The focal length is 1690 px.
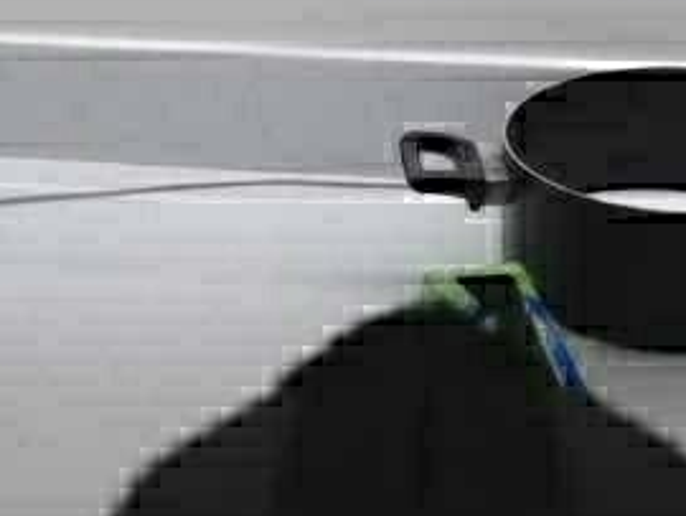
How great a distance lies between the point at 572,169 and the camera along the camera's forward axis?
1.172m

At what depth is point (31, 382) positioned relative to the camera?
3.336ft

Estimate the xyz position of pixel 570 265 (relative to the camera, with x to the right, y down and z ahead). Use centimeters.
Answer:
(13.7, 0.4, 101.5)

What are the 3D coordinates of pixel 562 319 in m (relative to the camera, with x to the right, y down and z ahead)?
(0.135, 0.037, 1.038)

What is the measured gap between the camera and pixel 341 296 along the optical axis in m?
1.094

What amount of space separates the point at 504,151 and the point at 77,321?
0.290 meters

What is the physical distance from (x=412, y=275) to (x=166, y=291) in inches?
6.35

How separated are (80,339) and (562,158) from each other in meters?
0.352

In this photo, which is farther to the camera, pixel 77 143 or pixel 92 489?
pixel 77 143

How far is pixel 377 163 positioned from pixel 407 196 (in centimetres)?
3.8

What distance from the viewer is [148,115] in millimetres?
1255

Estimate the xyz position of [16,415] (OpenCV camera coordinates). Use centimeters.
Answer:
(-18.8, 9.1, 98.6)

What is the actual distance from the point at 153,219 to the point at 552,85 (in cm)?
29.7

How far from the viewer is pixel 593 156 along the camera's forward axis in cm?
117.2

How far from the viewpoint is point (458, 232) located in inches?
45.86

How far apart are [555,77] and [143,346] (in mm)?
352

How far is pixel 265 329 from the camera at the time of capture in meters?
1.061

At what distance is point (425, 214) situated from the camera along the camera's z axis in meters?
1.193

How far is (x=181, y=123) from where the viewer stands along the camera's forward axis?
4.110ft
